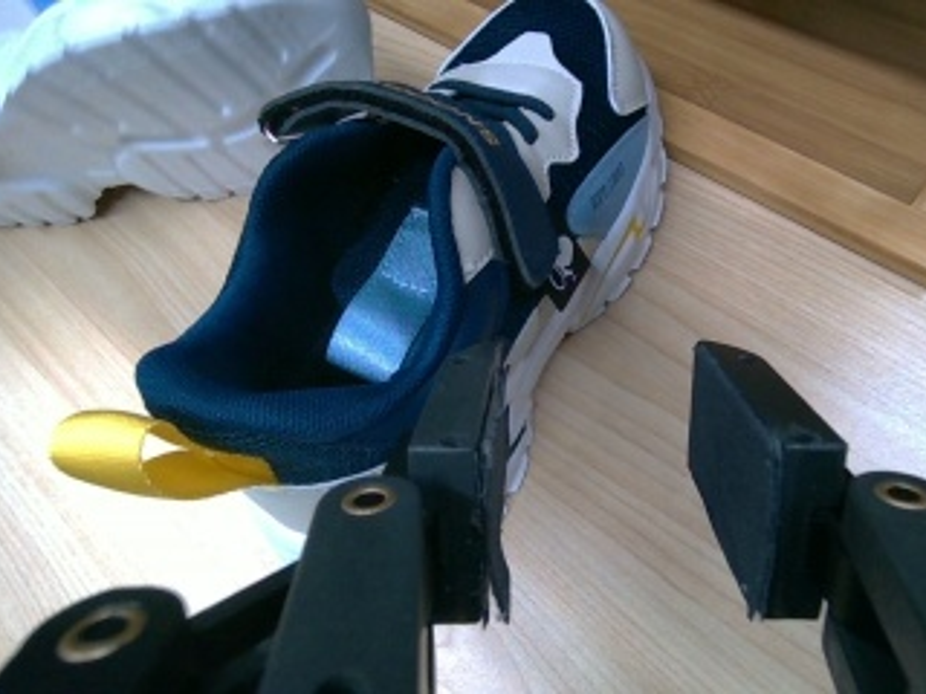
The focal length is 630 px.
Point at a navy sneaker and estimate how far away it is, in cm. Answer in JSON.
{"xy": [452, 215], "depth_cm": 14.3}
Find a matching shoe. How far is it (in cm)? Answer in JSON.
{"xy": [105, 93], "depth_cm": 22.1}
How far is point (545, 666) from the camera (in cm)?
18.7
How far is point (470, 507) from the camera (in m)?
0.074
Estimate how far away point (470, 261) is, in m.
0.146
